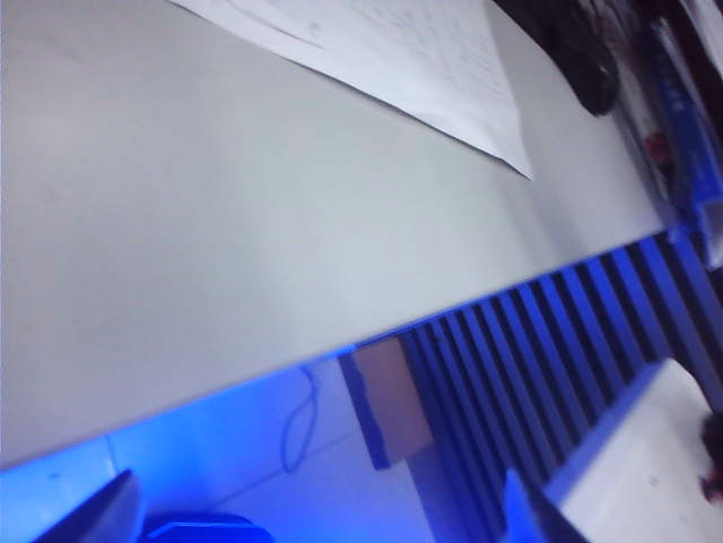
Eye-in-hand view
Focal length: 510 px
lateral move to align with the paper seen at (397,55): right: 2 centimetres
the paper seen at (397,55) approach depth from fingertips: 26 centimetres
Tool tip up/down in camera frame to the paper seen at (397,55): up
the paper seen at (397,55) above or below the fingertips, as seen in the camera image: above
